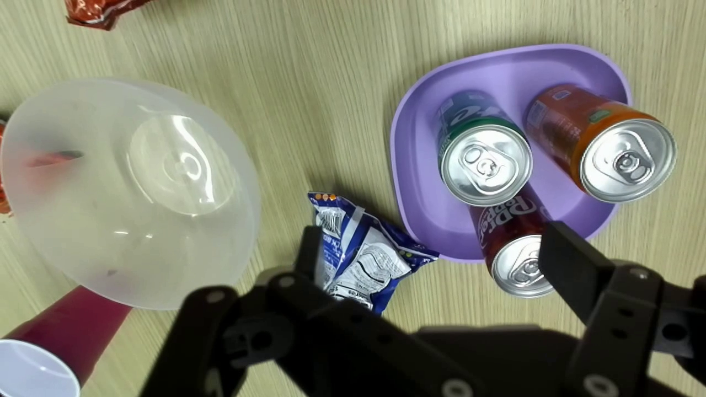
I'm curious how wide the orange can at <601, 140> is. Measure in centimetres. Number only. 6.1
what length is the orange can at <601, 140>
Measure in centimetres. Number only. 11.6
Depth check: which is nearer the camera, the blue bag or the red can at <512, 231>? red can
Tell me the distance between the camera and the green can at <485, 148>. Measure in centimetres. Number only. 25.5
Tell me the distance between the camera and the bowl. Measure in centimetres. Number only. 39.5
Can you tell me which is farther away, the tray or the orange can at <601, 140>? tray
